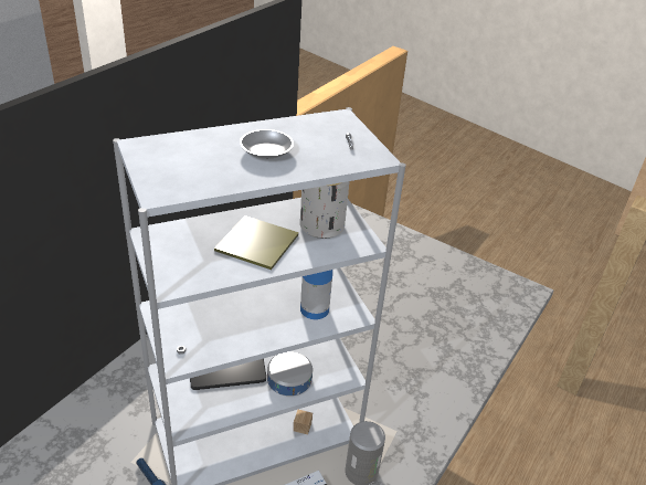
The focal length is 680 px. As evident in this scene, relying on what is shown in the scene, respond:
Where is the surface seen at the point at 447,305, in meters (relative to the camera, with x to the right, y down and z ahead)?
(0.321, 0.162, 1.739)

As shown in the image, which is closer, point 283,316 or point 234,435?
point 283,316

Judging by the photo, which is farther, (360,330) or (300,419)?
(300,419)

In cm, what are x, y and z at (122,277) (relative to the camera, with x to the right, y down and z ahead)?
(-49.2, 8.7, 166.1)

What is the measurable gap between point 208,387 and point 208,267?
32.0 centimetres

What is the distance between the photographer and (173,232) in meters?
1.092

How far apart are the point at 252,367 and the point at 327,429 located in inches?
9.08

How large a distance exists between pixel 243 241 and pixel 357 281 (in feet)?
2.478

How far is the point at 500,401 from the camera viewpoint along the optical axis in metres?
2.619

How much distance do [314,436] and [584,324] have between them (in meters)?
1.479

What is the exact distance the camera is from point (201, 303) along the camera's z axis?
1.200 meters

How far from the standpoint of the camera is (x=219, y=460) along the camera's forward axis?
132.3 centimetres

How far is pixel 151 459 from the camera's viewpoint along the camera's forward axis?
132.9 centimetres

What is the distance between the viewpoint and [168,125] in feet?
5.199

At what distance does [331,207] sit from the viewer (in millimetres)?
1062

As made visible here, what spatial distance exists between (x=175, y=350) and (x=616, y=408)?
211.3 cm

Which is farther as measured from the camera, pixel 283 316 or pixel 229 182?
pixel 283 316

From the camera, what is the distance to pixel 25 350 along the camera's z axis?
4.871ft

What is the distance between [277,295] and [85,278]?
56.4cm

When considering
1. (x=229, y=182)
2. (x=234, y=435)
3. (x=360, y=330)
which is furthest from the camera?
(x=234, y=435)

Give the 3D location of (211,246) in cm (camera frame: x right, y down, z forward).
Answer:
(-17.6, 0.7, 106.9)

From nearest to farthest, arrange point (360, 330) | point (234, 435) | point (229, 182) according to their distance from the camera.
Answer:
point (229, 182) < point (360, 330) < point (234, 435)

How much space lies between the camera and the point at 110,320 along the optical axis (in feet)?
5.545
